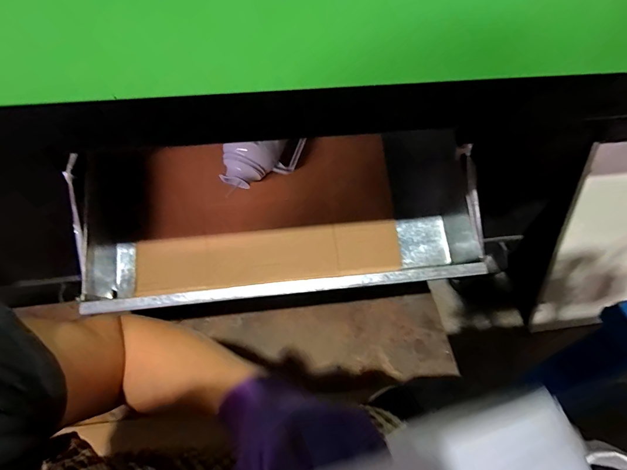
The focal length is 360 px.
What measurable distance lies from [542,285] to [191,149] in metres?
1.026

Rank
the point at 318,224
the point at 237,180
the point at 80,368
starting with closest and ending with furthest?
the point at 80,368 < the point at 237,180 < the point at 318,224

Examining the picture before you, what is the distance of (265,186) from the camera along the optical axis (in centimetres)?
95.5

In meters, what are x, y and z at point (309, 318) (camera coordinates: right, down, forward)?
(-0.013, 0.238, 1.011)

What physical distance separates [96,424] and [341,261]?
0.695 m

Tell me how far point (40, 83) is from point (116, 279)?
476 mm

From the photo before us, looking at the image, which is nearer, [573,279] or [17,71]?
[17,71]

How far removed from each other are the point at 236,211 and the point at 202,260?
0.514 feet

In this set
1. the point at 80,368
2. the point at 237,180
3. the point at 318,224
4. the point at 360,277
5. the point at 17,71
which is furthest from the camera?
the point at 318,224

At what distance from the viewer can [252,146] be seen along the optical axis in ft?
2.922

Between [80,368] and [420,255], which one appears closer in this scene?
[80,368]

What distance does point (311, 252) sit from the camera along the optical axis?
976 mm

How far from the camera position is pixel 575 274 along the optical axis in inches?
39.98

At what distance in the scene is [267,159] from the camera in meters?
0.914

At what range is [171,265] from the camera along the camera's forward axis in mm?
907

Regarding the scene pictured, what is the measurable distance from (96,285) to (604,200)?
1.293 metres

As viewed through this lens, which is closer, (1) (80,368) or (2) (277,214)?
(1) (80,368)

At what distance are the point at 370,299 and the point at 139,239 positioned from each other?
0.657m

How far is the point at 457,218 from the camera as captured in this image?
38.64 inches

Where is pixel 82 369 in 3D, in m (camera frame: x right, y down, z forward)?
(-0.190, 0.111, 0.293)

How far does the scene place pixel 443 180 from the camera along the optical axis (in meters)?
0.943

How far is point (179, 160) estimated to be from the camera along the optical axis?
2.872 feet

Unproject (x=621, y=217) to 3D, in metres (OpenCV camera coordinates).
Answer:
(0.798, -0.045, 0.920)
